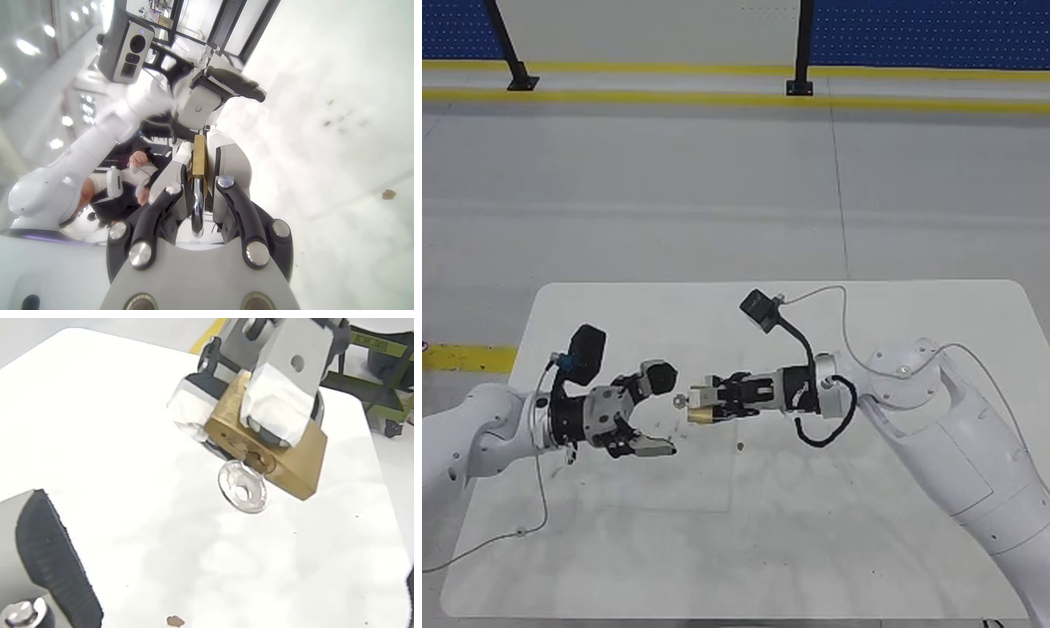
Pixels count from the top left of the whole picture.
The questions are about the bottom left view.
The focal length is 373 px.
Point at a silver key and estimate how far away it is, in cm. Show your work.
Position in the image: (242, 487)
Edges: (219, 472), (266, 504)
Size in pixels = √((266 − 219)² + (504 − 472)²) = 57 px
Physical size ≈ 1.8 cm
Depth = focal length × physical size ÷ size in pixels = 373 × 1.8 ÷ 57 = 11.8 cm
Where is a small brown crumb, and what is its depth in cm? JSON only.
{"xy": [177, 623], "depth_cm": 30.6}
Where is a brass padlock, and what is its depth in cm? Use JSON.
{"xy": [283, 454], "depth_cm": 12.6}
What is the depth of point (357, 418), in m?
0.682
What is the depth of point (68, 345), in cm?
63.5
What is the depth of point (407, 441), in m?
2.136
